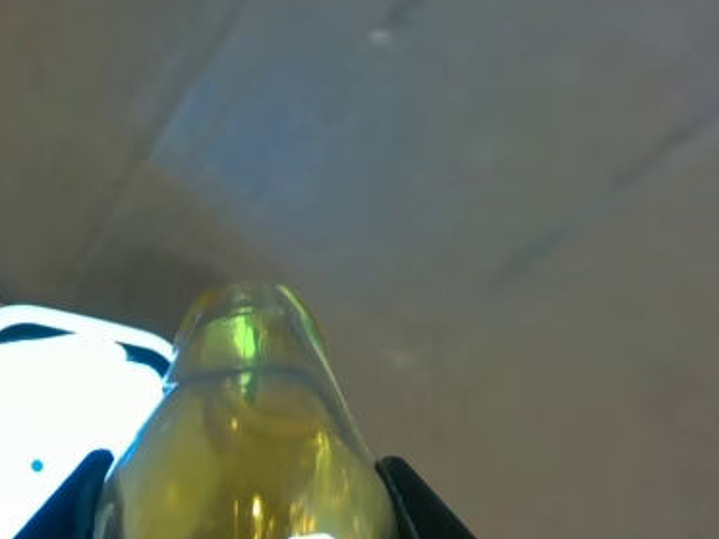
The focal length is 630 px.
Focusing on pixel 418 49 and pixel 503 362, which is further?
pixel 503 362

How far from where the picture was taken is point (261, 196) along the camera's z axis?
0.831ft

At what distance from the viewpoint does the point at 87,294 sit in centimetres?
29.9

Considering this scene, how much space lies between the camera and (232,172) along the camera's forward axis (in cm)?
24.9

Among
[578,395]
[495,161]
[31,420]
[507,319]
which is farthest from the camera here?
[578,395]

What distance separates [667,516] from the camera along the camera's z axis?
0.337m

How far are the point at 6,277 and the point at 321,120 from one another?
190 mm

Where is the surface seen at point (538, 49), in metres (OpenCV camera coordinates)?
(0.056, -0.070, 0.208)

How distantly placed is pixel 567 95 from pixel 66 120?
0.623ft

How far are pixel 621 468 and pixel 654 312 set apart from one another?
0.097 meters

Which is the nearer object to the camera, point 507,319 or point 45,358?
point 45,358

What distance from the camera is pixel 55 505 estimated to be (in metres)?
0.071

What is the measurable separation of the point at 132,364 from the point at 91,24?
0.127 m

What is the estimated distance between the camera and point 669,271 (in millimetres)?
252

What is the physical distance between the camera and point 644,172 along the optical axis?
22.9cm

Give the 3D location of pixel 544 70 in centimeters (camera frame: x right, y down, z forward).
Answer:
(5.9, -6.5, 21.2)

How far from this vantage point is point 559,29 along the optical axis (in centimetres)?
20.4

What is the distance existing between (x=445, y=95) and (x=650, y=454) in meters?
0.201

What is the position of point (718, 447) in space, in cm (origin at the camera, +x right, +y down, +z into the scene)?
(15.7, 7.9, 30.4)

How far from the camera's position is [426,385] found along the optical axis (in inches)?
11.99

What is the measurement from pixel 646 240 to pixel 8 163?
0.860ft

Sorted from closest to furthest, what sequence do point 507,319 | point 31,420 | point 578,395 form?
point 31,420
point 507,319
point 578,395

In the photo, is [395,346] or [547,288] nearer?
[547,288]
